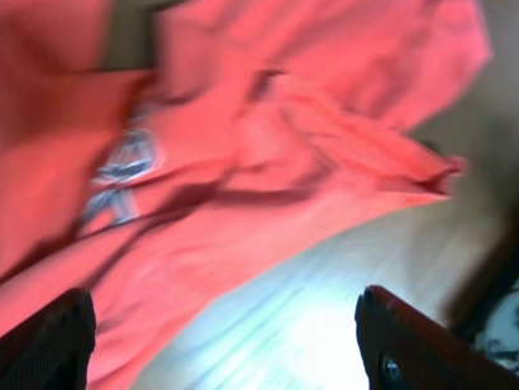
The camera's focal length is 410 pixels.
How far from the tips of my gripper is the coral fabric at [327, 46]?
25.3 cm
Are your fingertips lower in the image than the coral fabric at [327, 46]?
yes
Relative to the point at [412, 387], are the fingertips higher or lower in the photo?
higher
